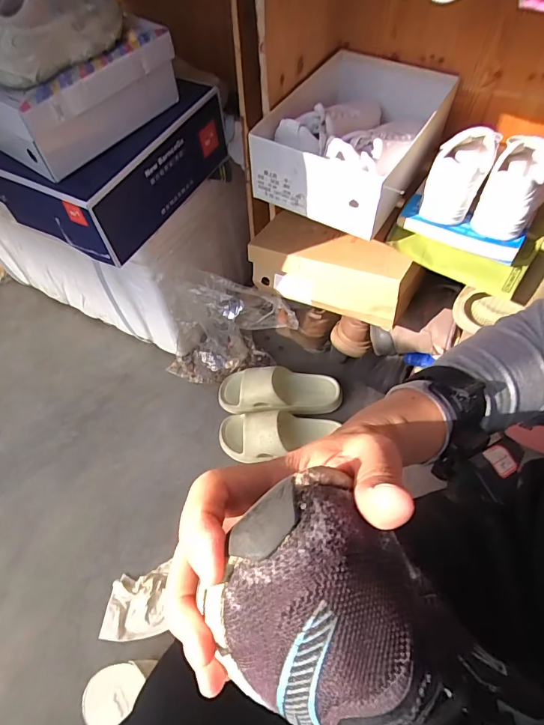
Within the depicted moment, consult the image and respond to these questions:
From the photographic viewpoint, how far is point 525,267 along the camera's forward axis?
58.2 centimetres

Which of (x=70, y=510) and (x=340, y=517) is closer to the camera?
(x=340, y=517)

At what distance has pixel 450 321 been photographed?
2.309 ft

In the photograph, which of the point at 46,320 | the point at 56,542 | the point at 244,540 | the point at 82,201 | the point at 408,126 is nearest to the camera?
the point at 244,540

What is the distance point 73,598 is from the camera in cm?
70.3

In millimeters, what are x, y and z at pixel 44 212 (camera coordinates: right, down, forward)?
(-327, -216, 607)

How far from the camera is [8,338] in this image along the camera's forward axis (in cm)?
100.5

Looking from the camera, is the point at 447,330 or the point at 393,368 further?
the point at 393,368

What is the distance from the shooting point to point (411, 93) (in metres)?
0.67

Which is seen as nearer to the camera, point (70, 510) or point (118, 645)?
point (118, 645)

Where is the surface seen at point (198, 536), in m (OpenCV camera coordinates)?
(-0.027, 0.064, 0.154)

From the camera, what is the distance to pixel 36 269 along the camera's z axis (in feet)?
3.11

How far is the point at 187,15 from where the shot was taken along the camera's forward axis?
2.441 ft

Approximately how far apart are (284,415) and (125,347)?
41.2 cm

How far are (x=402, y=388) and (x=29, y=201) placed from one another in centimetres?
58.4

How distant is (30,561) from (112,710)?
33.1 centimetres

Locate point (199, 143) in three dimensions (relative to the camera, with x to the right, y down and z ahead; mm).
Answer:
(-117, -356, 685)

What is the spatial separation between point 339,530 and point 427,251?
55.2 centimetres

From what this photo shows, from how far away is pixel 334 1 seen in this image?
50.0 centimetres

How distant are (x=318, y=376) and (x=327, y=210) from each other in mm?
386

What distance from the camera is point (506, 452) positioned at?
0.945 feet

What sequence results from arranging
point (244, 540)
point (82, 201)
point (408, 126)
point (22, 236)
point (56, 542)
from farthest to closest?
1. point (22, 236)
2. point (56, 542)
3. point (408, 126)
4. point (82, 201)
5. point (244, 540)

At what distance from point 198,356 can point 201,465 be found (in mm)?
235
